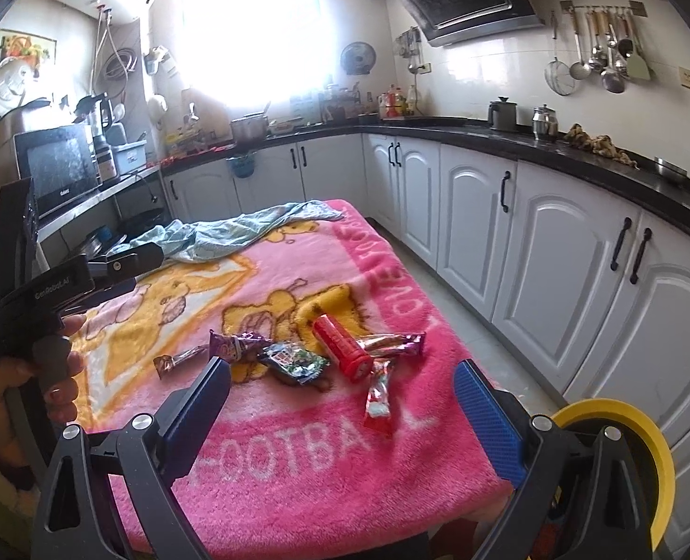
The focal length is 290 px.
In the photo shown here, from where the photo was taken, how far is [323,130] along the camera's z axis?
164.8cm

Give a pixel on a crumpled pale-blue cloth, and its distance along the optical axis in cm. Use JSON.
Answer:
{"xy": [232, 238], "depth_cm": 64.7}

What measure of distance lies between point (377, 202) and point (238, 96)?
134.2cm

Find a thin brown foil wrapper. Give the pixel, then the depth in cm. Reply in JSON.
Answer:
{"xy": [180, 359], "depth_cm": 32.3}

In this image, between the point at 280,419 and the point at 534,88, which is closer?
the point at 280,419

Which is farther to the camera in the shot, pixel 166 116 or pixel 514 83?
pixel 166 116

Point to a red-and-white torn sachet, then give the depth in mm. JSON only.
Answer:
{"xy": [378, 395], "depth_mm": 254}

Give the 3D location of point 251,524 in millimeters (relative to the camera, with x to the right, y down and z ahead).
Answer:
(-76, 200, 164)

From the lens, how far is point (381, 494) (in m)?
0.182

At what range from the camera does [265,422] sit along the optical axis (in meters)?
0.256

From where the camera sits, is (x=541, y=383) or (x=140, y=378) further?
(x=541, y=383)

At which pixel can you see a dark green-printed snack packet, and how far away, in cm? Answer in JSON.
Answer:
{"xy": [295, 362], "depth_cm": 31.1}

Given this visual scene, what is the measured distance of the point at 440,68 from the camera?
1474 mm

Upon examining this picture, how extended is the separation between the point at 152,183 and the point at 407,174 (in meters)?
1.468

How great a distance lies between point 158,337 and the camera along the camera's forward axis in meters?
0.375

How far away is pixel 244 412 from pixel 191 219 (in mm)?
1677

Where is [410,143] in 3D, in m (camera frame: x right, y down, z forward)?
(0.300, -0.628, 1.201)

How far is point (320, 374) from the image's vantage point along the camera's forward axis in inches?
12.03

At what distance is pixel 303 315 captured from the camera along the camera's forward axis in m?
0.390

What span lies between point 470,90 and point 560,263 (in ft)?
4.240

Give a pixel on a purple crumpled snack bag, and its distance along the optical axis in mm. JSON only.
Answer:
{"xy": [236, 346], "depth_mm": 326}

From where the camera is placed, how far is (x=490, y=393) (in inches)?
3.23

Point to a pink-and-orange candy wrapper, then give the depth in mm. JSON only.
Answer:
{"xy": [394, 343], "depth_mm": 313}
